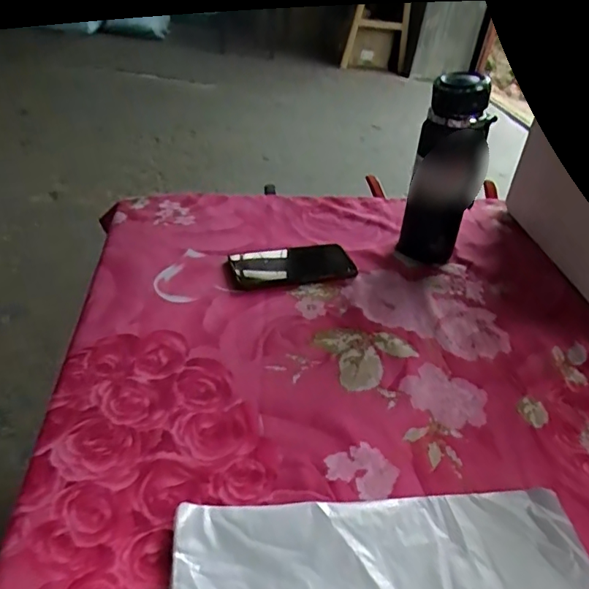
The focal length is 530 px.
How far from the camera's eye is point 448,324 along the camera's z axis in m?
0.62

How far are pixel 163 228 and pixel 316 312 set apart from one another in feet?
0.89

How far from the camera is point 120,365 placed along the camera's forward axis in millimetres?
536

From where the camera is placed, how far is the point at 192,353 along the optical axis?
55.2cm

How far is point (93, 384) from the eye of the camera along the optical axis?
51.7 cm

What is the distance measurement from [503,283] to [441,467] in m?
0.31

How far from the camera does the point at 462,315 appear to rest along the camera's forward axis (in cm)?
64.0

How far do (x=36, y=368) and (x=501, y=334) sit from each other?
47.27 inches

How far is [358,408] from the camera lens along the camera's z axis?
1.685 ft

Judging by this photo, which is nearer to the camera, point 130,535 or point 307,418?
point 130,535

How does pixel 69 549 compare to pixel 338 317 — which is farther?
pixel 338 317

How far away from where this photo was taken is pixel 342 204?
84.6 cm

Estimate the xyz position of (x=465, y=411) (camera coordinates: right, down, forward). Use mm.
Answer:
(169, 116, 519)

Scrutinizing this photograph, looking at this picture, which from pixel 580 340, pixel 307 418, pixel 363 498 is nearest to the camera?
pixel 363 498

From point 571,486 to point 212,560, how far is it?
0.31 m

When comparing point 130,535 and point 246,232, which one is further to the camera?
point 246,232

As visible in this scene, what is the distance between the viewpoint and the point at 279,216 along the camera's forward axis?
787mm

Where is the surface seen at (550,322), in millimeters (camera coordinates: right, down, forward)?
(306, 34, 628)

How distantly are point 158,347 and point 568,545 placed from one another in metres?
0.41

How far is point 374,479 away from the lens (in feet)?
1.49

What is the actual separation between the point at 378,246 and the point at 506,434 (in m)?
0.33

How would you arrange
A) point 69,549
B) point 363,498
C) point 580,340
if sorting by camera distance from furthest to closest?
1. point 580,340
2. point 363,498
3. point 69,549

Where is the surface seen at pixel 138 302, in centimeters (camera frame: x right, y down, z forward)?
(-18.1, 0.9, 60.9)
